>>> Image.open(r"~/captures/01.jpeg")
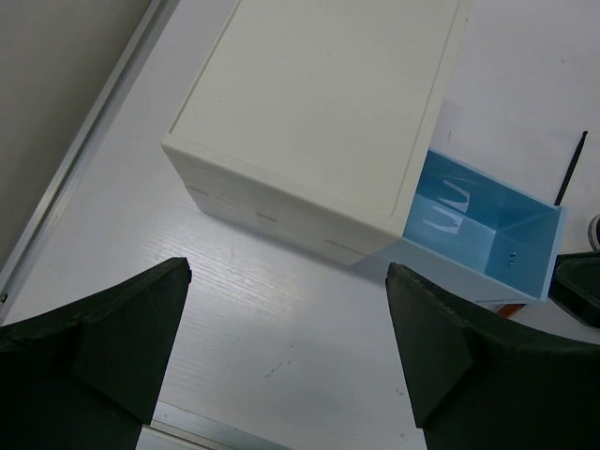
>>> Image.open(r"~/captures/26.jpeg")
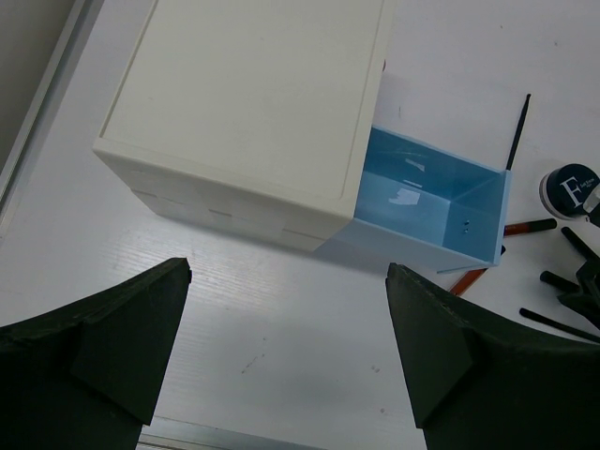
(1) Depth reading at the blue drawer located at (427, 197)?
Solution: Roughly 33.0 cm.
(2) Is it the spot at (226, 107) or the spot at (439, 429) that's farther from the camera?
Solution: The spot at (226, 107).
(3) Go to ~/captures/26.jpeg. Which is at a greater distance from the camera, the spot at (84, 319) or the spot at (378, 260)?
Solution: The spot at (378, 260).
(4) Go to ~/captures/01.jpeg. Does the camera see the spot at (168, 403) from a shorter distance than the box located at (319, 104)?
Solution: No.
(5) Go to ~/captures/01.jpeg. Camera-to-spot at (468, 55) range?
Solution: Roughly 47.4 cm.
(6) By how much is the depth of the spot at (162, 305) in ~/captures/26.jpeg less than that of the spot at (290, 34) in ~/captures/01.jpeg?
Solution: 14.0 cm.
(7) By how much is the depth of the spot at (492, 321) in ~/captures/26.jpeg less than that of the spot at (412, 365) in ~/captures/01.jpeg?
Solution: 3.0 cm.
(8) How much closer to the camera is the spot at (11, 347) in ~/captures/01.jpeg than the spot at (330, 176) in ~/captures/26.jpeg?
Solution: 18.1 cm.
